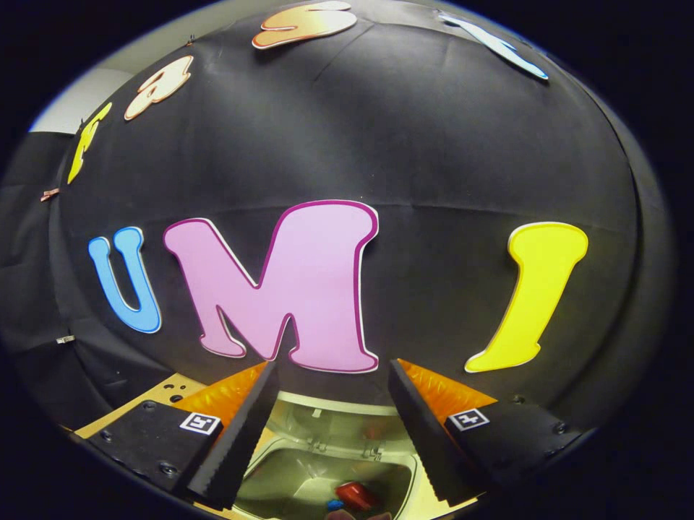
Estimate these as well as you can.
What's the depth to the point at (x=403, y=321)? 0.293 metres
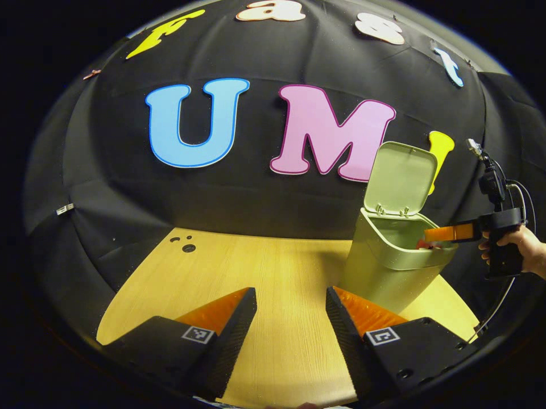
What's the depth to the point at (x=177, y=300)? 0.373 metres
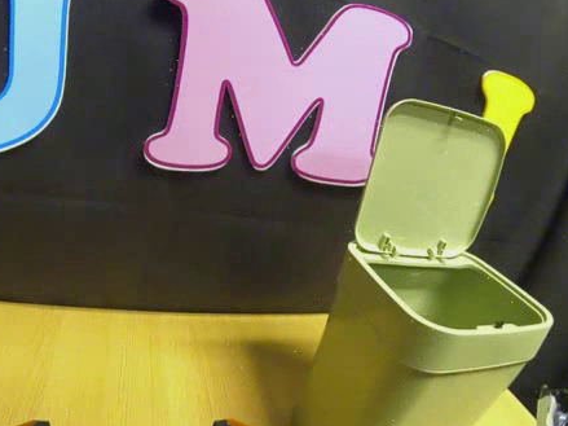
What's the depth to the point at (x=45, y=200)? 0.488 metres
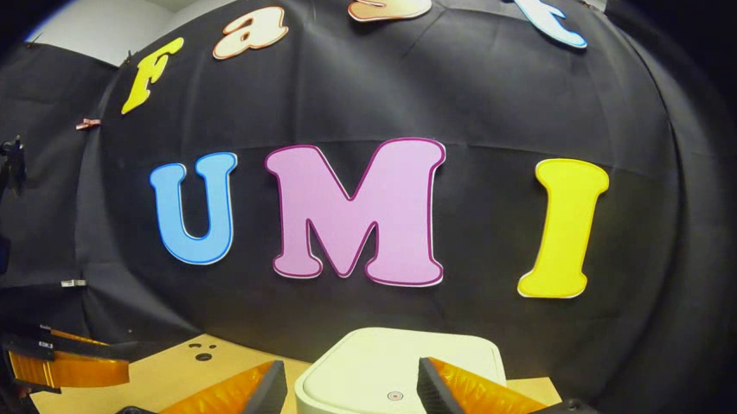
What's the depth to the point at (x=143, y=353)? 0.540 metres
